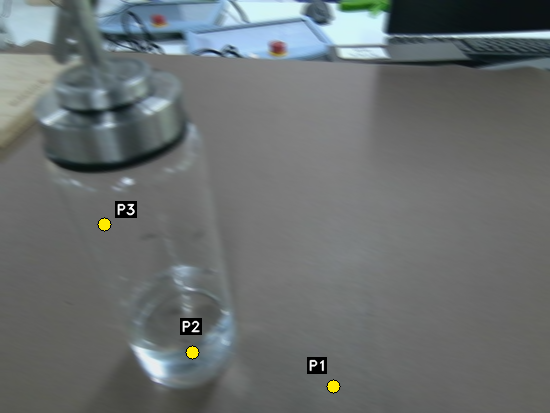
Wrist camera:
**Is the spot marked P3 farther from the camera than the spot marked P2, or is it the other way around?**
The spot marked P2

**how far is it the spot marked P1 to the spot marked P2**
8.2 cm

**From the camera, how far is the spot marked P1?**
22.6 cm

